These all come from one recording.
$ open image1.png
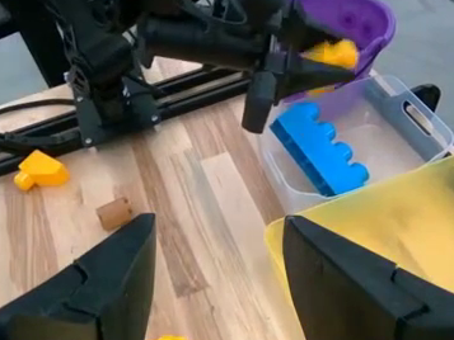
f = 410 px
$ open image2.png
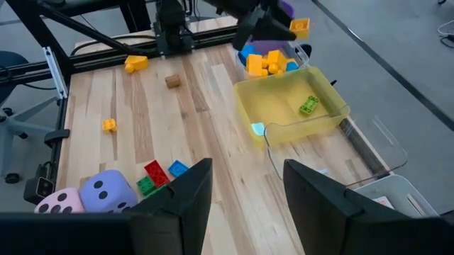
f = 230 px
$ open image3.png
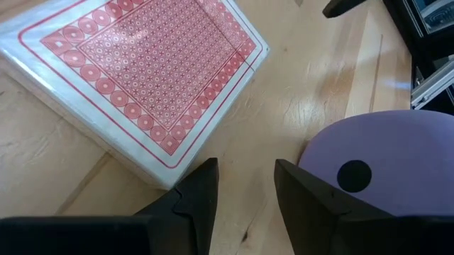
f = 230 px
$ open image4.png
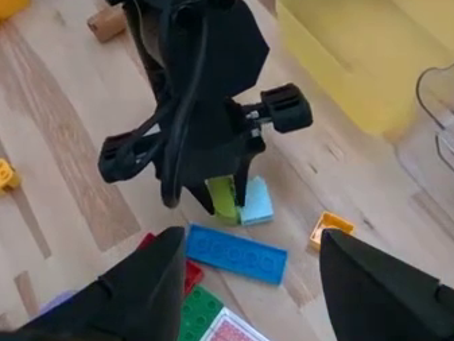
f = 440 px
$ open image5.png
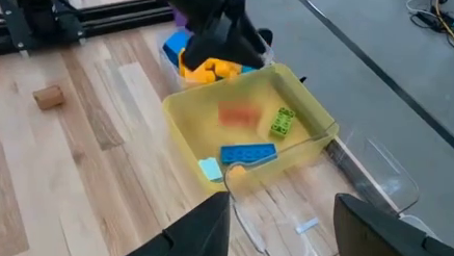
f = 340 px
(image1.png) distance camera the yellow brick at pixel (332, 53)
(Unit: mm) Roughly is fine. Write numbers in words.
Four hundred twenty-two millimetres.
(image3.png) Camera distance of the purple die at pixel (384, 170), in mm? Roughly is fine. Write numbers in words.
One hundred two millimetres.
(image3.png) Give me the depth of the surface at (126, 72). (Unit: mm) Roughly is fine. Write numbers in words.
Eighty millimetres.
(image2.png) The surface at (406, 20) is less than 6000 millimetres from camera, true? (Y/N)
Y.
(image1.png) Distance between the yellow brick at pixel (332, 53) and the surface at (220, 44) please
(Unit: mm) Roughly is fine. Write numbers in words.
One hundred sixteen millimetres.
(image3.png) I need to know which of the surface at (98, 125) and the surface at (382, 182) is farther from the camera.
The surface at (382, 182).
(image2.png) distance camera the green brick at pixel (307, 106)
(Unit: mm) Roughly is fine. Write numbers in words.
Six hundred thirty-five millimetres.
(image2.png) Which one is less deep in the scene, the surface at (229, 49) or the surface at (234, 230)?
The surface at (234, 230).
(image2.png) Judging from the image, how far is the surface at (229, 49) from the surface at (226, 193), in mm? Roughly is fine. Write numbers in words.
Five hundred thirty-eight millimetres.
